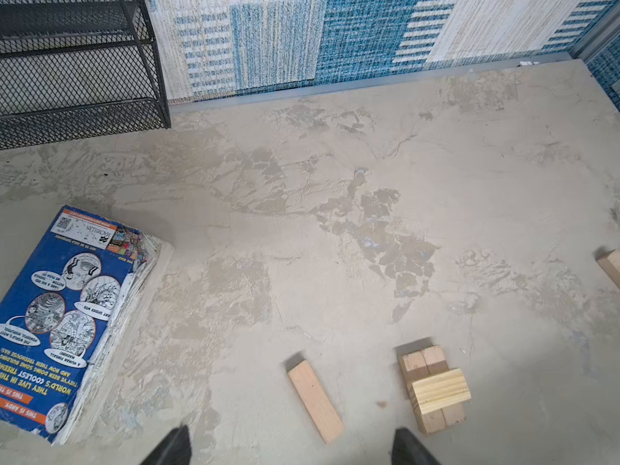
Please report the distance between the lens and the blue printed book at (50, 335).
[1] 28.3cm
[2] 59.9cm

1

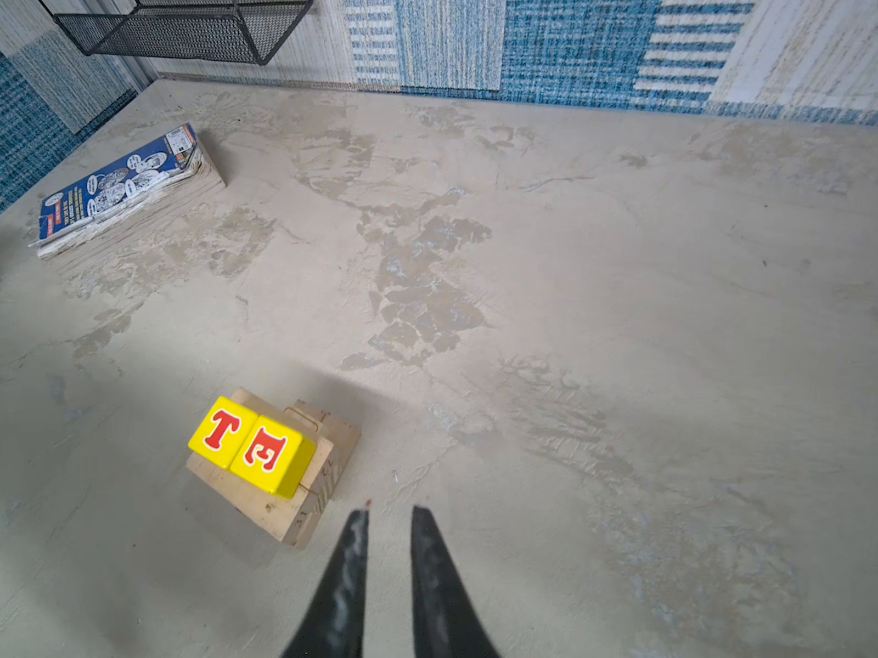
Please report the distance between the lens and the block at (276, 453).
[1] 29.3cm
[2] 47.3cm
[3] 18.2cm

3

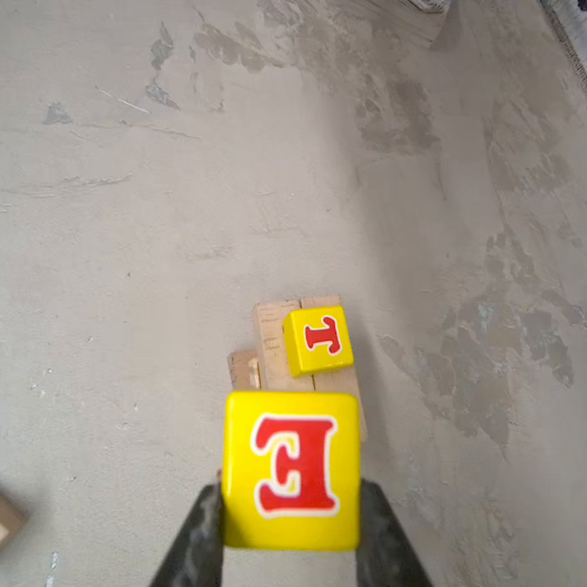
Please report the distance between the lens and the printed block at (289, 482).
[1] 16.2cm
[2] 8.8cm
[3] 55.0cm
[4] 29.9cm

2

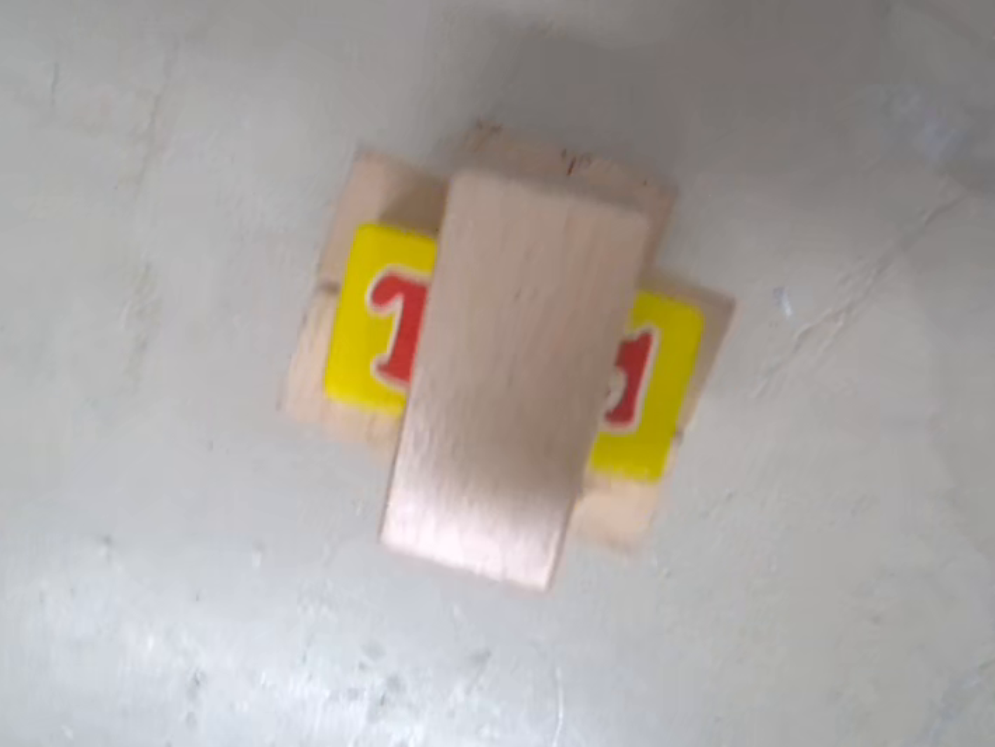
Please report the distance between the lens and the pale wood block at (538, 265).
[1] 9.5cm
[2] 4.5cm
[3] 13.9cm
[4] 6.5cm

3

